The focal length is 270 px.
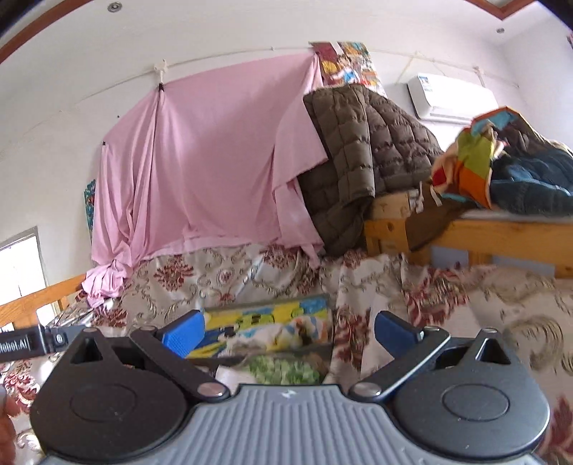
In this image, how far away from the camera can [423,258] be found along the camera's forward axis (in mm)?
556

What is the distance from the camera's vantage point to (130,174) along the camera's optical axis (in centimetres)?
113.9

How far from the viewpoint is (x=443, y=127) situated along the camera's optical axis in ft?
4.709

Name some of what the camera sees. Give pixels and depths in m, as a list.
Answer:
- brown quilted jacket [362,143]: 0.761 m

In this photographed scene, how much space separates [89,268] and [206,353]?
117.4 cm

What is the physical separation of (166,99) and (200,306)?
115.3cm

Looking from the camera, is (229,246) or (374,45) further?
(374,45)

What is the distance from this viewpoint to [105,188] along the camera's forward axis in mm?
1116

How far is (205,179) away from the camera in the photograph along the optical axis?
3.871 ft

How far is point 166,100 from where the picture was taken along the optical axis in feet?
3.833

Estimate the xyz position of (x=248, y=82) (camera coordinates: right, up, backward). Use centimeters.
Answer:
(-22.7, 89.7, -122.5)

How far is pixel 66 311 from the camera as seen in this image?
638 mm

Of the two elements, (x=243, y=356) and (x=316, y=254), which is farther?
(x=316, y=254)

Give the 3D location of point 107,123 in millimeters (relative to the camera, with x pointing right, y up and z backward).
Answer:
(-1065, 721, -1145)

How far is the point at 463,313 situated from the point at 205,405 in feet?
1.008

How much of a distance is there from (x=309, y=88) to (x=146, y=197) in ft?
2.999

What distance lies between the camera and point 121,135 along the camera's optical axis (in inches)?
45.17
